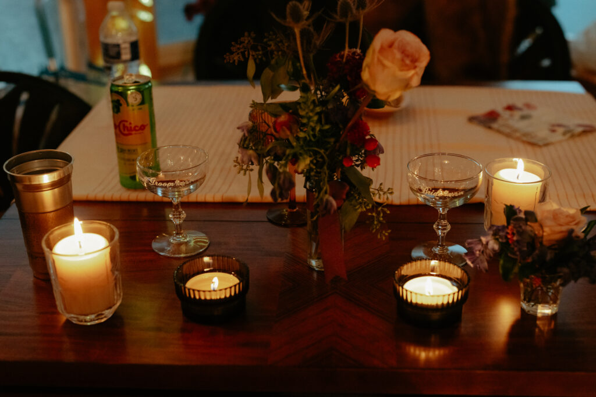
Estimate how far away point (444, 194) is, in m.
0.96
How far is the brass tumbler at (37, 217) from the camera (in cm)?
89.9
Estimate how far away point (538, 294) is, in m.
0.81
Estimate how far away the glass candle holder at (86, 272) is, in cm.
79.6
